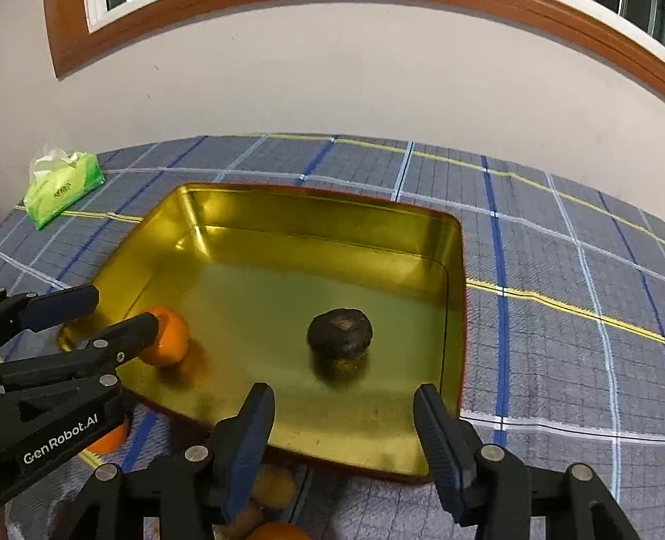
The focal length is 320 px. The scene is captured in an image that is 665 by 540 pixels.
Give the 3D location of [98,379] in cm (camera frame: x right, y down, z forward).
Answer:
(-8.2, 3.5, 8.6)

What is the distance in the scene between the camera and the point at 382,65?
1.493 ft

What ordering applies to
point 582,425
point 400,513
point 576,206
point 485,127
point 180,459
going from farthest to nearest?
1. point 485,127
2. point 576,206
3. point 582,425
4. point 400,513
5. point 180,459

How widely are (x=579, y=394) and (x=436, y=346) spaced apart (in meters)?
0.116

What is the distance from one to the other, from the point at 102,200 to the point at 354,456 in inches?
17.44

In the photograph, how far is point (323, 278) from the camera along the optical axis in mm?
240

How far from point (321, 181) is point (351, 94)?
0.886 feet

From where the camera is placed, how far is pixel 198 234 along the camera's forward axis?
0.923ft

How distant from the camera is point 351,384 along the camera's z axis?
0.181m

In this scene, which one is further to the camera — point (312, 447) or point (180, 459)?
point (312, 447)

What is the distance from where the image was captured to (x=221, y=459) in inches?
2.67

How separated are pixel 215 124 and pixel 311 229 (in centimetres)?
48.0

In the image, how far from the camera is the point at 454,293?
0.197m

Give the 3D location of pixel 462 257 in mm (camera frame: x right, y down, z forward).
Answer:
(78, -9, 185)

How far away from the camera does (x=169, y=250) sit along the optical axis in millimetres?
260

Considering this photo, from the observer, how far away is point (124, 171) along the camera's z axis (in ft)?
1.370

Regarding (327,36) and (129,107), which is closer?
(327,36)

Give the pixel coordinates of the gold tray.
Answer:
(453, 289)
